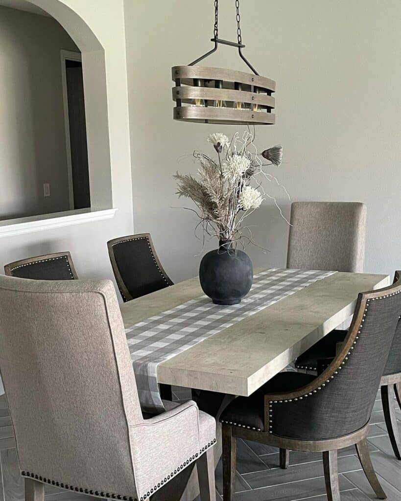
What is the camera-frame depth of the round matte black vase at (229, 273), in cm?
277.1
